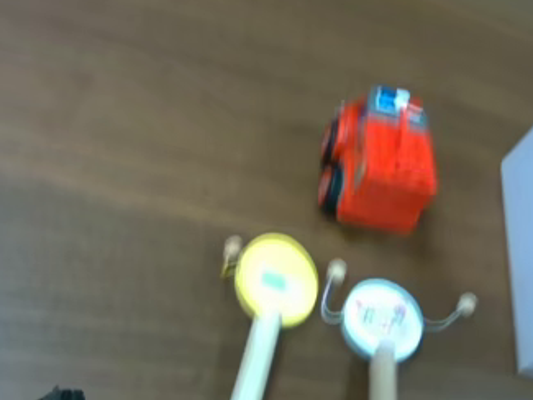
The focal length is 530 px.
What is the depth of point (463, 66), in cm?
52.6
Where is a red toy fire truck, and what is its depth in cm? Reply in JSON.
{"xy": [379, 163], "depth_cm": 30.7}
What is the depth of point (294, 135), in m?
0.389
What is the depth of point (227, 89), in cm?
38.9
